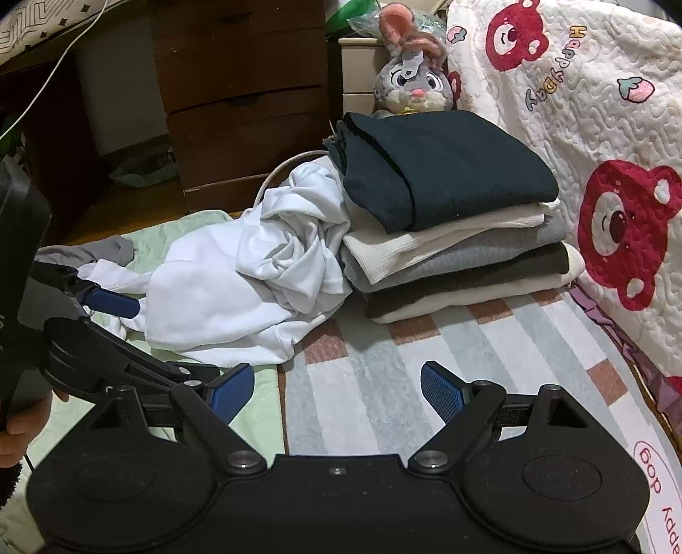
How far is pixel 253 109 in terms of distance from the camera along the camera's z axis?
55.0 centimetres

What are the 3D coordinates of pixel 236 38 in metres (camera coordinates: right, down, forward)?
(-0.184, -0.482, 0.431)

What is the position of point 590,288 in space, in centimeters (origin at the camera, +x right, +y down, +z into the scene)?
(46.6, -0.9, 43.8)

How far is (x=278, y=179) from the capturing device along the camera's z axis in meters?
0.625

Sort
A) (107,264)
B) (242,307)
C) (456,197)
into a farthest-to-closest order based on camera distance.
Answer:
(107,264), (242,307), (456,197)

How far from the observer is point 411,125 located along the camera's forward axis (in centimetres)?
39.6

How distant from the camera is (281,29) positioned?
43.4 cm

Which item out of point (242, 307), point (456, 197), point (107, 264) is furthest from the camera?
point (107, 264)

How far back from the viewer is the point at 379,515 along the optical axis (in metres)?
0.043

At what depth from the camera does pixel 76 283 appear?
16.9cm

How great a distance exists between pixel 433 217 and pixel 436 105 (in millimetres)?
554

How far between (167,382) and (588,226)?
2.089ft

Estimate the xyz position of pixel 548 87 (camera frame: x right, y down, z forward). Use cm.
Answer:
(42.6, -41.2, 41.9)

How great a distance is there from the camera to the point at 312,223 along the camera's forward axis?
1.127ft

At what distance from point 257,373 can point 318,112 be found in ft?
1.722

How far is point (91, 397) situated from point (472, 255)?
14.77 inches

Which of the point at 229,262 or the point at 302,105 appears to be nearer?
the point at 229,262

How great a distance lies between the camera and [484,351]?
39.4 cm

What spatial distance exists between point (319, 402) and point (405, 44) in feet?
2.586

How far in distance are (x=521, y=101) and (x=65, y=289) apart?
804 millimetres

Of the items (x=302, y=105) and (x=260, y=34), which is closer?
(x=260, y=34)

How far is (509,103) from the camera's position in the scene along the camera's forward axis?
54.6 cm

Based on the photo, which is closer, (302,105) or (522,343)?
(522,343)
